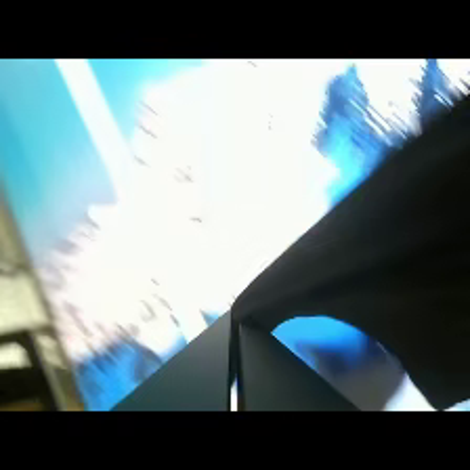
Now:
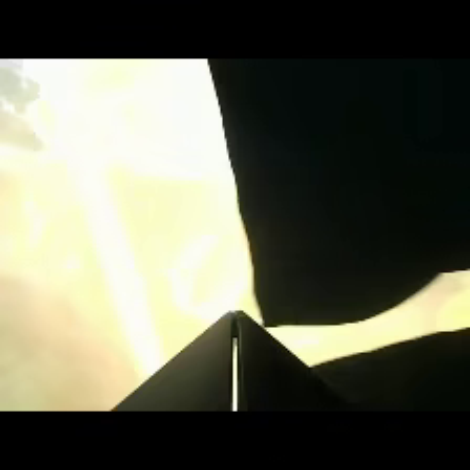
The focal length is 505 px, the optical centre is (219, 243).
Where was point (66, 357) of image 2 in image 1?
out of view
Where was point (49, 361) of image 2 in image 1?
out of view
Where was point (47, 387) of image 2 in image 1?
out of view
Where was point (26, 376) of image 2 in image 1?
out of view
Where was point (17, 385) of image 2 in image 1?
out of view
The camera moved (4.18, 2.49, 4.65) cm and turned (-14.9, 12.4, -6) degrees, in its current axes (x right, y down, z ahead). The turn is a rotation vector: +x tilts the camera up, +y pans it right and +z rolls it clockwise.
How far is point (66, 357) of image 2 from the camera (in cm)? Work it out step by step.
In image 1: out of view, so can't triangulate
Depth by eye: about 40.7 cm
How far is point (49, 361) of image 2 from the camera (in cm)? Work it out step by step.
In image 1: out of view, so can't triangulate
Depth by eye: about 41.8 cm
